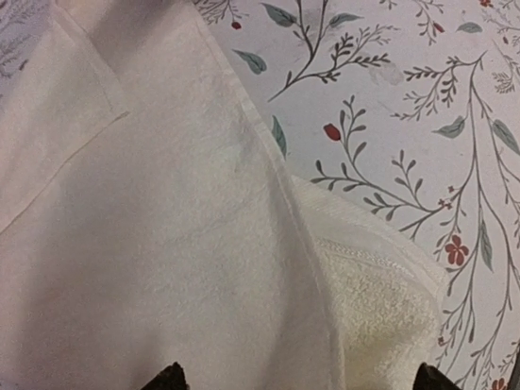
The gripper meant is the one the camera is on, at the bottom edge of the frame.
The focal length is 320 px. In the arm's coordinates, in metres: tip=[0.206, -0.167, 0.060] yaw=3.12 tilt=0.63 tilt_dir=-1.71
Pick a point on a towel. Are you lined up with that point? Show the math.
Towel: pixel (166, 243)
Where the gripper would land if lowered straight down: (291, 351)
Gap right in the picture ~ -0.064 m
Gap up in the picture ~ 0.053 m
Picture right, in the arm's axes = (cos(yaw), sin(yaw)) = (cos(3.12), sin(3.12)) = (-1.000, 0.022)
Picture up, in the arm's axes = (-sin(yaw), cos(yaw)) = (-0.022, -1.000)
Move = gap right * picture right + gap up * picture up = -0.064 * (-1.000, 0.022) + 0.053 * (-0.022, -1.000) = (0.063, -0.054) m
Target = tip + move = (0.206, -0.167) + (0.063, -0.054) = (0.269, -0.221) m
Distance to move = sqrt(0.063**2 + (-0.054)**2) = 0.083 m
Lined up (within 0.02 m)? 0.083 >= 0.02, so no
